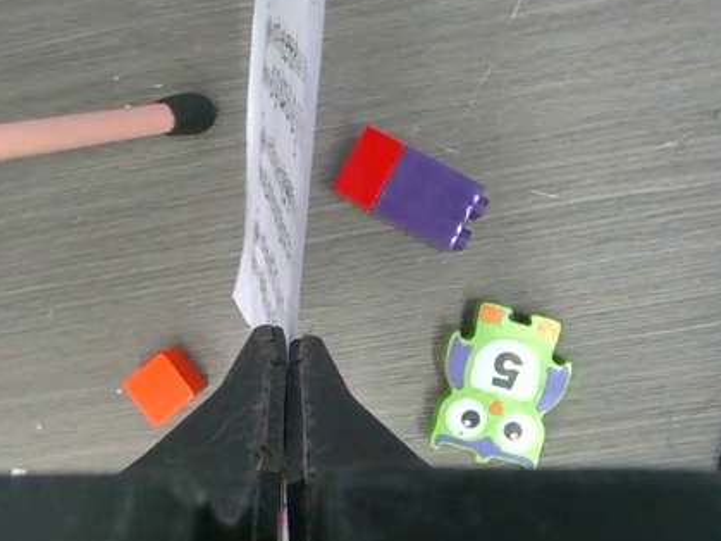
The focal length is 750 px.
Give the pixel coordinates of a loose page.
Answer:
[284,95]

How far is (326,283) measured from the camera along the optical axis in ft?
1.163

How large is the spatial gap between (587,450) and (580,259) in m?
0.088

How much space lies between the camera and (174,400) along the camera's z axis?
330 millimetres

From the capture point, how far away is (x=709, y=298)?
13.85 inches

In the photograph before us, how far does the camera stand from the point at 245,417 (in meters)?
0.098

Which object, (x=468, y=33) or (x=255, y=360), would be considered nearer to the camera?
(x=255, y=360)

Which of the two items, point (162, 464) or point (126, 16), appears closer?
point (162, 464)

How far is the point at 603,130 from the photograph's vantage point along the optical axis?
0.353m

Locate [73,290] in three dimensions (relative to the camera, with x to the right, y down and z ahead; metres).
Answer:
(-0.142, 0.010, 0.357)

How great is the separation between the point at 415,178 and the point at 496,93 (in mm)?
67

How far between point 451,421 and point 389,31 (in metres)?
0.183

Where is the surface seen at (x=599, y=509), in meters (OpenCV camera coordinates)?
(0.011, 0.011, 0.035)

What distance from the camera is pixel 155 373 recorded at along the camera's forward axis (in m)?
0.331

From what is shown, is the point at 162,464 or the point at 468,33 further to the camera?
the point at 468,33

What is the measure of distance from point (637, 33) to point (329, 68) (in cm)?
14.4

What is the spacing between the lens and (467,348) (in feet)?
1.100

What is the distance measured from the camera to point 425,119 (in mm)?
354
